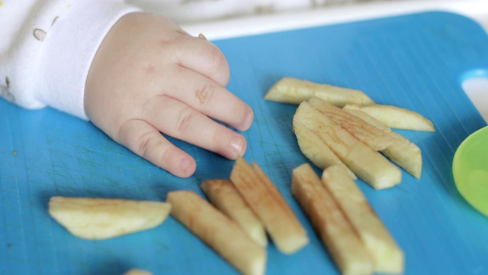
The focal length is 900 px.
the pale apple wedge near <106, 216> distance from viewpoint - 38.0 cm
depth of the surface at <323, 1> - 56.6 cm
dist the pale apple wedge near <106, 216> to the surface at <323, 1> - 24.6 cm
the surface at <284, 166> depth (from camera) - 42.4 cm
estimated depth of the surface at <8, 24> - 45.2 cm
